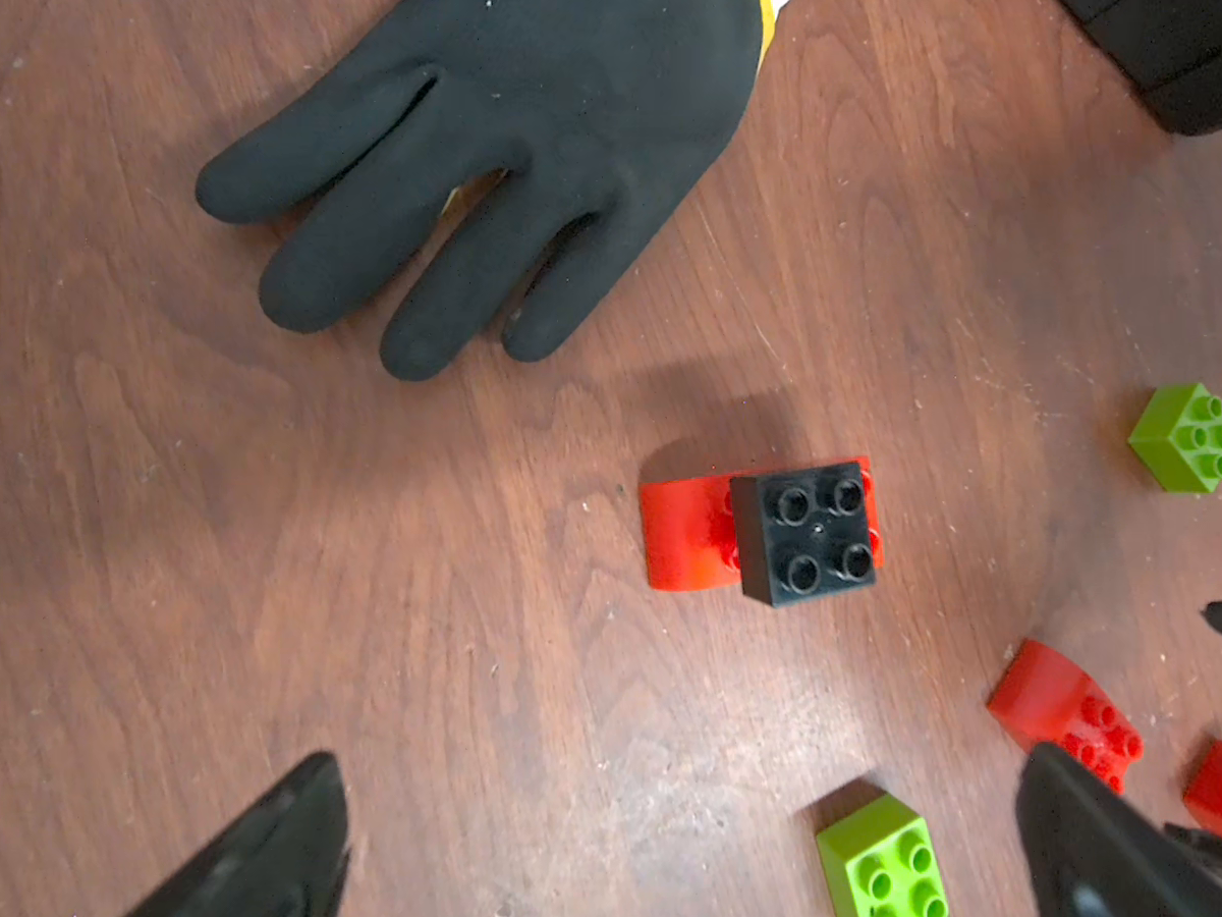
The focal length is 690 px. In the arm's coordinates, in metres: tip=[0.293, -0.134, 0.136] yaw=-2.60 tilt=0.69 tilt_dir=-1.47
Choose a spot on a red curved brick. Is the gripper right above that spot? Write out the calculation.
Red curved brick: at (684, 533)
Spot straight below the gripper: (557, 616)
Offset right in the image ≈ 0.036 m
Offset up in the image ≈ 0.023 m
Image right, in the arm's axes = (cos(yaw), sin(yaw)) = (cos(-2.60), sin(-2.60)) = (-0.857, -0.516)
Image up, in the arm's axes = (-sin(yaw), cos(yaw)) = (0.516, -0.857)
Move = offset right · image right + offset up · image up = 0.036 · (-0.857, -0.516) + 0.023 · (0.516, -0.857) = (-0.019, -0.038) m
New position = tip + move = (0.293, -0.134) + (-0.019, -0.038) = (0.274, -0.172) m
Distance to move = √((-0.019)² + (-0.038)²) = 0.042 m
Lined up (within 0.02 m)? 0.042 ≥ 0.02, so no
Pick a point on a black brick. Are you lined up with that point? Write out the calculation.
Black brick: at (803, 533)
Spot straight below the gripper: (557, 616)
Offset right in the image ≈ 0.055 m
Offset up in the image ≈ 0.025 m
Image right, in the arm's axes = (cos(yaw), sin(yaw)) = (cos(-2.60), sin(-2.60)) = (-0.857, -0.516)
Image up, in the arm's axes = (-sin(yaw), cos(yaw)) = (0.516, -0.857)
Move = offset right · image right + offset up · image up = 0.055 · (-0.857, -0.516) + 0.025 · (0.516, -0.857) = (-0.034, -0.050) m
New position = tip + move = (0.293, -0.134) + (-0.034, -0.050) = (0.259, -0.184) m
Distance to move = √((-0.034)² + (-0.050)²) = 0.060 m
Lined up (within 0.02 m)? 0.060 ≥ 0.02, so no
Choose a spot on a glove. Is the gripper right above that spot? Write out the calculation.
Glove: at (551, 71)
Spot straight below the gripper: (557, 616)
Offset right in the image ≈ -0.008 m
Offset up in the image ≈ 0.158 m
Image right, in the arm's axes = (cos(yaw), sin(yaw)) = (cos(-2.60), sin(-2.60)) = (-0.857, -0.516)
Image up, in the arm's axes = (-sin(yaw), cos(yaw)) = (0.516, -0.857)
Move = offset right · image right + offset up · image up = -0.008 · (-0.857, -0.516) + 0.158 · (0.516, -0.857) = (0.088, -0.131) m
New position = tip + move = (0.293, -0.134) + (0.088, -0.131) = (0.381, -0.265) m
Distance to move = √(0.088² + (-0.131)²) = 0.158 m
Lined up (within 0.02 m)? 0.158 ≥ 0.02, so no
